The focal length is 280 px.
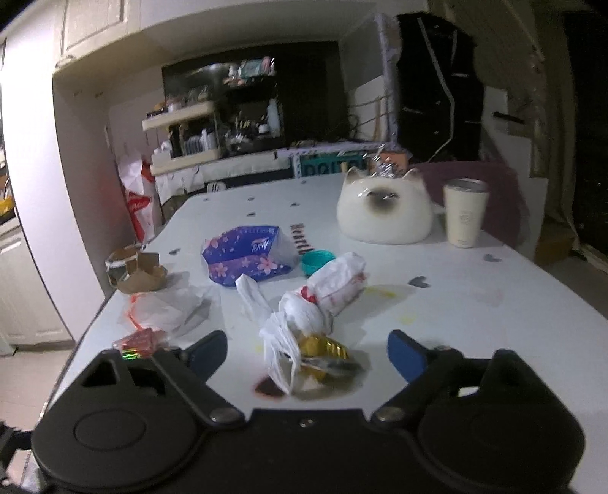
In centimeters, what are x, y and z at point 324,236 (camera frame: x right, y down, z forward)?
(2.6, -5.2, 51.7)

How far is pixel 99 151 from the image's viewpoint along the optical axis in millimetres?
1104

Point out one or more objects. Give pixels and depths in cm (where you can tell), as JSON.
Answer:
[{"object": "teal lid", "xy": [317, 260]}, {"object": "white cat-shaped jar", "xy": [384, 209], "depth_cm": 43.3}, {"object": "gold wrapper", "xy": [323, 348], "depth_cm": 23.3}, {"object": "cream cup", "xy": [466, 213], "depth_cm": 38.9}, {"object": "purple pack", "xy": [247, 258], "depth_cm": 39.3}, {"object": "white plastic bag", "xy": [311, 307], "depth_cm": 26.4}]

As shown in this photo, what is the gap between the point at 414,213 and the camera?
0.43m

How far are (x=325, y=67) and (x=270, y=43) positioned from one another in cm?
32.5

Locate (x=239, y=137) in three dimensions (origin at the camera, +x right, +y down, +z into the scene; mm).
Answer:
(-288, -524, 1062)

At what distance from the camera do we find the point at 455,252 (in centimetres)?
41.3

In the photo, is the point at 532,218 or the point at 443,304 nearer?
the point at 443,304

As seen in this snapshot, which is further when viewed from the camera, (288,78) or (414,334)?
(288,78)

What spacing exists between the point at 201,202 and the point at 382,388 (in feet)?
2.68

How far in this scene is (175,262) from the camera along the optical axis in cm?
48.8

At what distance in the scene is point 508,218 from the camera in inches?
46.59

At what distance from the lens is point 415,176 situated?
428 mm

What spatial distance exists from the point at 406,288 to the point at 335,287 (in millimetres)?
109

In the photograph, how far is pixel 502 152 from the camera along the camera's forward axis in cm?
110.8

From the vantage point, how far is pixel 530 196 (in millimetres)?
1254

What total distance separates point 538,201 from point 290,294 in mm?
1781

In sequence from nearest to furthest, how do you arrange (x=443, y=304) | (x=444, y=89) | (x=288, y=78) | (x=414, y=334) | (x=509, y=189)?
1. (x=414, y=334)
2. (x=443, y=304)
3. (x=444, y=89)
4. (x=509, y=189)
5. (x=288, y=78)
